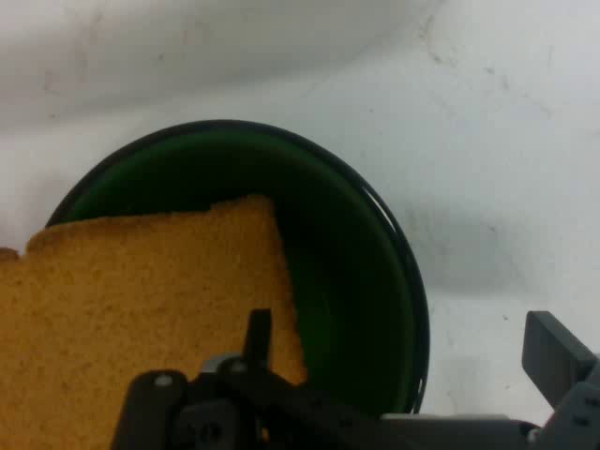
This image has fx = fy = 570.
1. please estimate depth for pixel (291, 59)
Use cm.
27.1
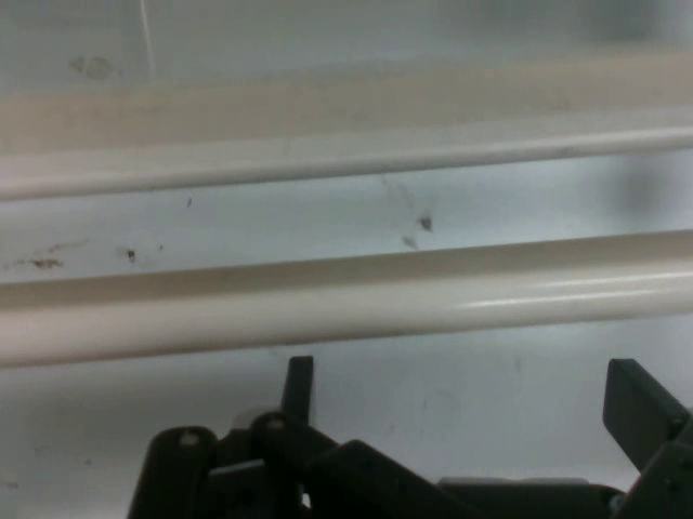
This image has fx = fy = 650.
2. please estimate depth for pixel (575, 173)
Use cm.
30.2
